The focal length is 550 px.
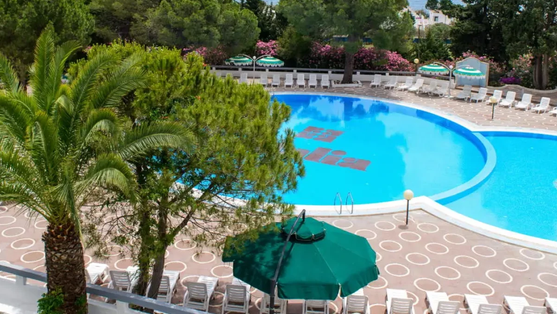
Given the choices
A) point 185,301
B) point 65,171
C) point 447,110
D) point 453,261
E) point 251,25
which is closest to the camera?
point 65,171

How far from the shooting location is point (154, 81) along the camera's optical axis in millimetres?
8553

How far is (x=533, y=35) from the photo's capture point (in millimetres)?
26324

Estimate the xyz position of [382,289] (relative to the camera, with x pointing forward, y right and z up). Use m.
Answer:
(10.04, 1.89, -2.38)

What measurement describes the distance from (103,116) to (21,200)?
5.07 ft

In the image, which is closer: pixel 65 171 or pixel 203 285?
pixel 65 171

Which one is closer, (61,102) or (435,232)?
(61,102)

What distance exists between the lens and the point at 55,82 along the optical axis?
8.01 m

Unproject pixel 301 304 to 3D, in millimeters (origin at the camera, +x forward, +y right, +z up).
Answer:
(9555, 402, -2518)

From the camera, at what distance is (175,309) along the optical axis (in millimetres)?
7975

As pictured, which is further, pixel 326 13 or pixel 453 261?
pixel 326 13

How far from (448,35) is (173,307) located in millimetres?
34657

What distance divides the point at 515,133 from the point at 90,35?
22478mm

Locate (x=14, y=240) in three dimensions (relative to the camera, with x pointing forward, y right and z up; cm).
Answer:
(1192, -554, -174)

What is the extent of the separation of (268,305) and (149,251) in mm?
2240

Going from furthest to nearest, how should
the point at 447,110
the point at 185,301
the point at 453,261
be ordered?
the point at 447,110, the point at 453,261, the point at 185,301

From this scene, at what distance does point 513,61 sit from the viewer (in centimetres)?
2964

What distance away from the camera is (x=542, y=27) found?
85.5 ft

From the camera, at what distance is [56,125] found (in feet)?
25.4

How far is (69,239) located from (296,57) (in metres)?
25.5

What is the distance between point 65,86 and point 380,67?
83.0 feet

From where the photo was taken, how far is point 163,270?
973cm

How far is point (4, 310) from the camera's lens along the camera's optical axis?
925 cm
